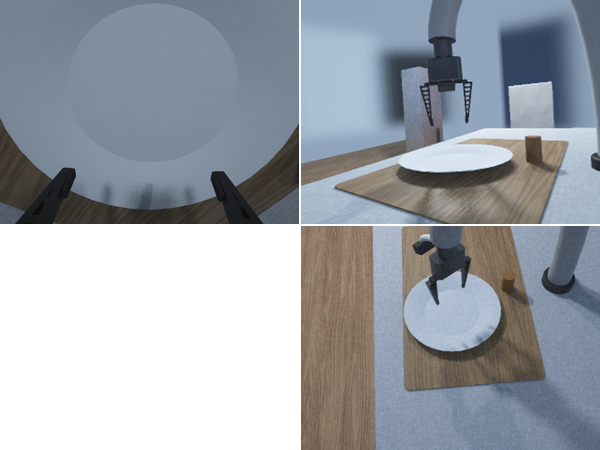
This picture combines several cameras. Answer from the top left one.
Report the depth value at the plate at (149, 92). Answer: From where the picture was taken, the plate at (149, 92) is about 18.9 cm away.
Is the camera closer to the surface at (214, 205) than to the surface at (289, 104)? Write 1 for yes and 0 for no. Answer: 0
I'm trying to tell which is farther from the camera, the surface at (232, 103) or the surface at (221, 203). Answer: Given the surface at (232, 103) and the surface at (221, 203), the farther one from the lens is the surface at (221, 203).
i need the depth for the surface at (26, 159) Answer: The surface at (26, 159) lies at roughly 22.6 cm from the camera.
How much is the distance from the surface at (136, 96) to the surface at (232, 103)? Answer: A straight line from the surface at (136, 96) to the surface at (232, 103) would be 8.7 cm long.
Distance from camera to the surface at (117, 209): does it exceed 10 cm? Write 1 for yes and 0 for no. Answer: 1
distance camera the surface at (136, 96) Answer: The distance from the camera to the surface at (136, 96) is 19.1 cm.
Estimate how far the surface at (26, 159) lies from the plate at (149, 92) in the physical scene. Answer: The distance from the plate at (149, 92) to the surface at (26, 159) is 15.1 cm.
